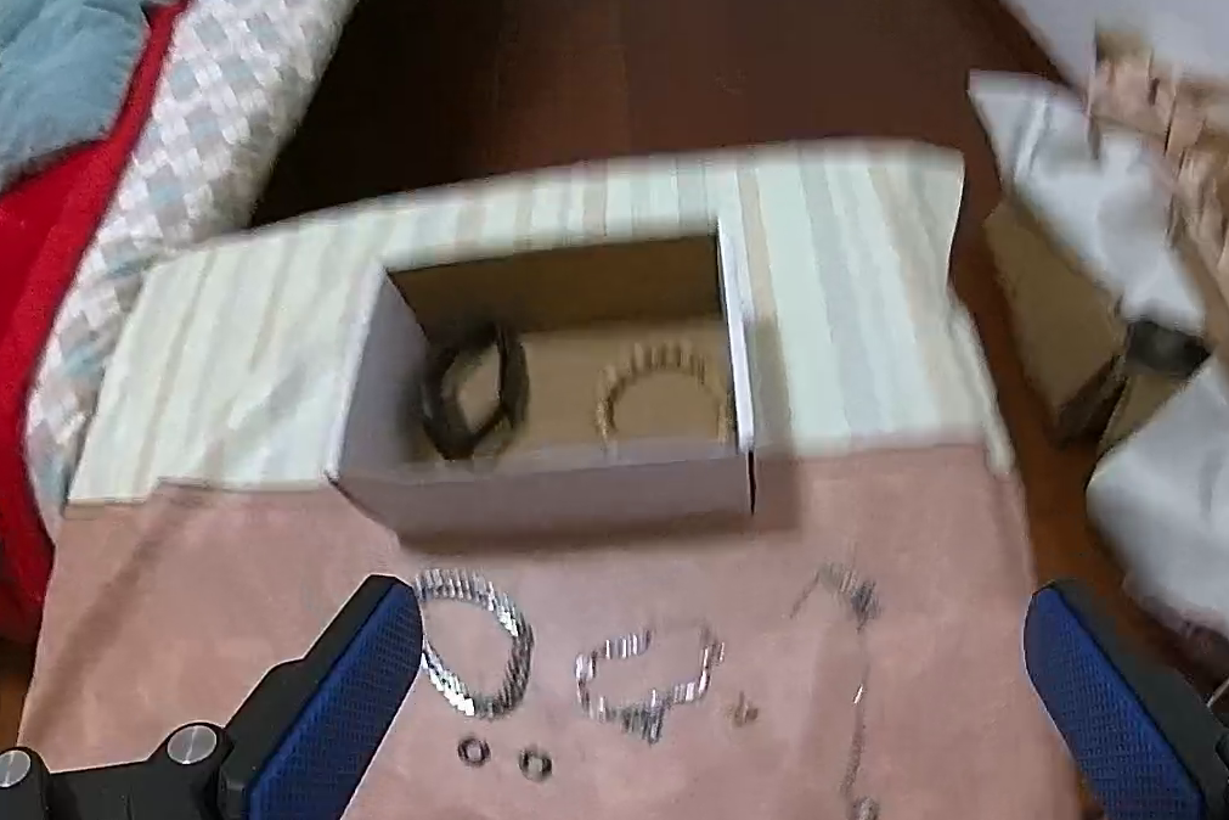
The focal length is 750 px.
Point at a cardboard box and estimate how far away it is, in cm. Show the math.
Location: (581, 305)
Edge pixels: (526, 253), (553, 535)
Apparent span = √((553 - 526)² + (535 - 253)²) = 283 px
Physical span ≈ 13.9 cm
Distance from the camera = focal length × physical span / apparent span = 750 × 13.9 / 283 = 36.8 cm
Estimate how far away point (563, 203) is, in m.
0.469
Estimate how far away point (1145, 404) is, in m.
0.671
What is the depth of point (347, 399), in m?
0.310
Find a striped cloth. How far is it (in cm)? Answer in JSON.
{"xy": [230, 371], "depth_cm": 41.3}
